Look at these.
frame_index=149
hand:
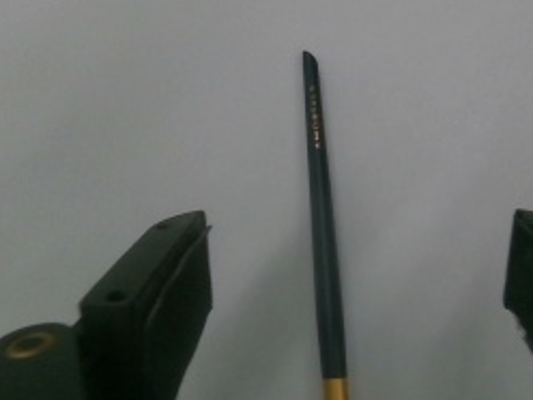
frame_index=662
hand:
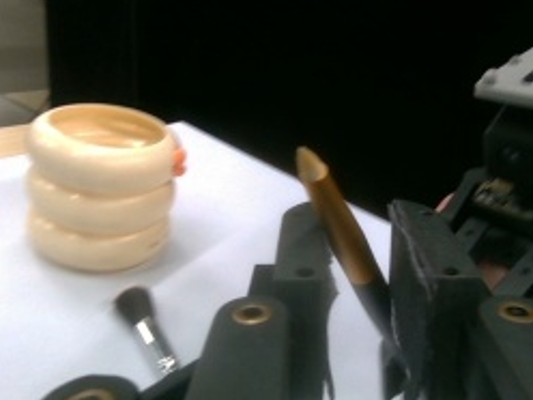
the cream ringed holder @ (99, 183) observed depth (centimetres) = 32
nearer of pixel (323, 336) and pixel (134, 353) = pixel (323, 336)
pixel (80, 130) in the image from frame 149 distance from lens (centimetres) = 17
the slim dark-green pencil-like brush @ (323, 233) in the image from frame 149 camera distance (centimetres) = 15
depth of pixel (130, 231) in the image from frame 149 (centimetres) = 16
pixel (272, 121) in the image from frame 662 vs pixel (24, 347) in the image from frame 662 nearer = pixel (24, 347) in the image from frame 662
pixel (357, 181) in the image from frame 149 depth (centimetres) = 16
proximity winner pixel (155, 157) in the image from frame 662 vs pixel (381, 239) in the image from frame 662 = pixel (155, 157) in the image from frame 662
